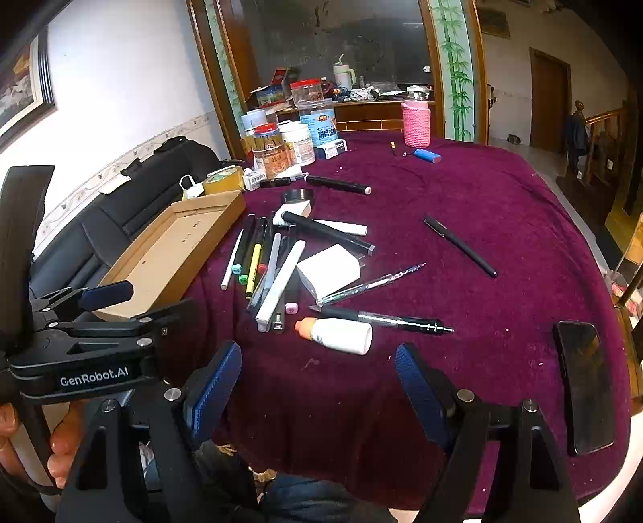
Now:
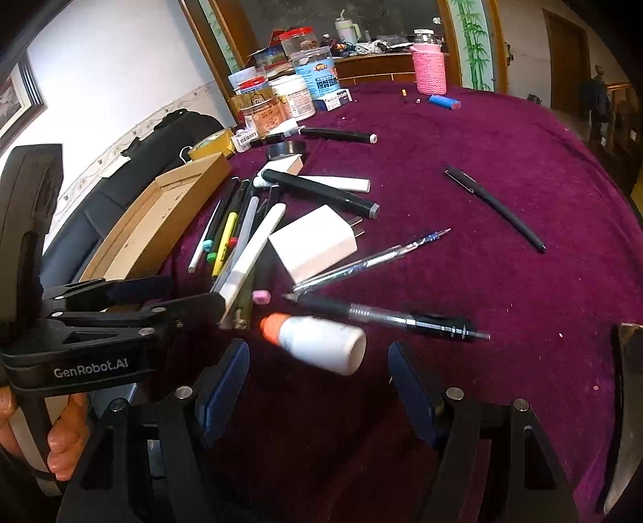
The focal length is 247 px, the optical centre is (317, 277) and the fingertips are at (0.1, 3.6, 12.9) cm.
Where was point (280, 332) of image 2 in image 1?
[312, 330]
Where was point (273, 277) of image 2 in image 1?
[299, 294]
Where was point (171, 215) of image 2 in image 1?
[201, 242]
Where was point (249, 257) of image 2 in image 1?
[283, 279]
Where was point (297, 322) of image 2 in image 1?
[326, 321]
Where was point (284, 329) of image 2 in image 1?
[317, 327]
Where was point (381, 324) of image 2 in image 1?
[380, 324]
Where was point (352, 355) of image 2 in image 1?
[365, 341]
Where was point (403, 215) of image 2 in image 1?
[392, 253]
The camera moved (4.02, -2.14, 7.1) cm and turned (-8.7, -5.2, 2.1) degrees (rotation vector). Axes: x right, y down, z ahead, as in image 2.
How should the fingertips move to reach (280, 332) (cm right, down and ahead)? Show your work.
In image 1: (312, 330)
Lens distortion: small
Corrected for the turn = (312, 330) rotated by (8.7, 5.2, -2.1) degrees = (336, 292)
Shift in x = 336 - 280 = 56 px
Pixels from centre = 336 - 317 = 19 px
Depth = (focal length × move right - pixels from centre × move ahead) / shift = (247 × 4.02 - 19 × 7.1) / 56 = (992.94 - 134.9) / 56 = 858.04 / 56 = 15.3 cm
Right of the camera = (x - centre x) × depth / focal length = (280 - 317) × 15.3 / 247 = -2.3 cm
Down from the camera = (y - centre y) × depth / focal length = (332 - 277) × 15.3 / 247 = 3.4 cm
From the fingertips = (right, down, depth) - fingertips = (-2.3, 3.4, 15.3) - (0.1, 3.6, 12.9) = (-2.4, -0.2, 2.4) cm
Would closing now pinch that exact spot? no
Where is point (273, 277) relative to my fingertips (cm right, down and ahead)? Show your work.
In image 1: (299, 294)
Lens distortion: small
Corrected for the turn = (299, 294) rotated by (8.7, 5.2, -2.1) degrees = (321, 257)
Shift in x = 321 - 273 = 48 px
Pixels from centre = 321 - 317 = 4 px
Depth = (focal length × move right - pixels from centre × move ahead) / shift = (247 × 4.02 - 4 × 7.1) / 48 = (992.94 - 28.4) / 48 = 964.54 / 48 = 20.1 cm
Right of the camera = (x - centre x) × depth / focal length = (273 - 317) × 20.1 / 247 = -3.6 cm
Down from the camera = (y - centre y) × depth / focal length = (277 - 277) × 20.1 / 247 = 0.0 cm
From the fingertips = (right, down, depth) - fingertips = (-3.6, 0.0, 20.1) - (0.1, 3.6, 12.9) = (-3.7, -3.6, 7.2) cm
Would closing now pinch that exact spot? no
